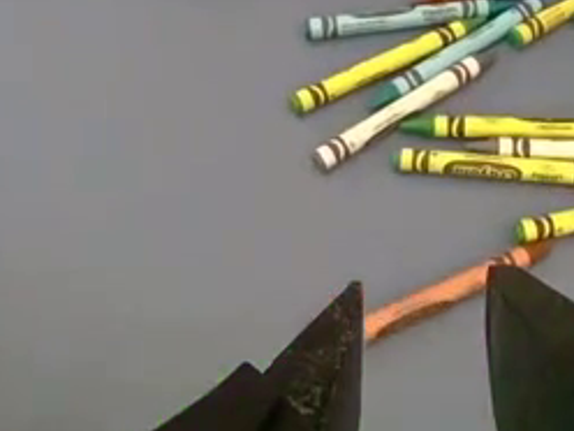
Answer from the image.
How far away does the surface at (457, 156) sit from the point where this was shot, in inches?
11 inches.
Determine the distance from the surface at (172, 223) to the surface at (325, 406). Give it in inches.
9 inches.
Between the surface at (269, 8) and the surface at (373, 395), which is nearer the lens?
The surface at (373, 395).
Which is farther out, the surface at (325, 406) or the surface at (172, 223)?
The surface at (172, 223).
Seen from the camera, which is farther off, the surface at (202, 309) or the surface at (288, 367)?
The surface at (202, 309).
